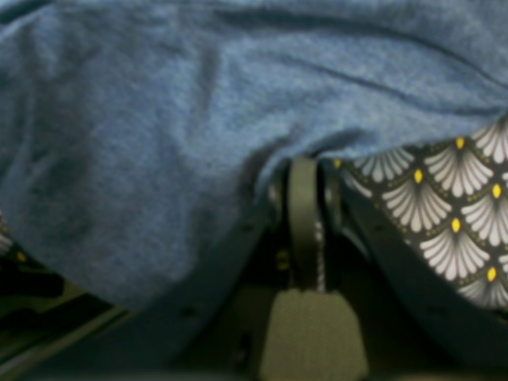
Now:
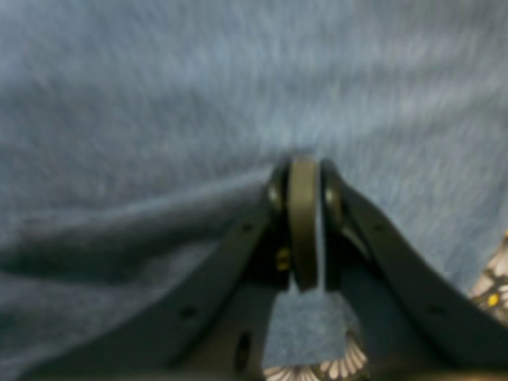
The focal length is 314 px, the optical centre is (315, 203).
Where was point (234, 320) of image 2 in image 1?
on the gripper
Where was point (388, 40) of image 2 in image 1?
out of view
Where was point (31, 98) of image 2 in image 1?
out of view
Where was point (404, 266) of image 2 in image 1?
on the gripper
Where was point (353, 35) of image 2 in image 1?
out of view
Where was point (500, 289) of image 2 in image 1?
out of view
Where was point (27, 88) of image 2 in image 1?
out of view
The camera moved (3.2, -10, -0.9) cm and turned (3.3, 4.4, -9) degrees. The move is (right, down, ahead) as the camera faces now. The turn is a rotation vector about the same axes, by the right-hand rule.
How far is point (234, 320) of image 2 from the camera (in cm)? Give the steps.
In image 1: it moves with the camera, so can't triangulate
Estimated depth ~ 6.4 cm
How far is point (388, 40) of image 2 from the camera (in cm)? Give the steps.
In image 1: out of view, so can't triangulate
Estimated depth ~ 16.4 cm
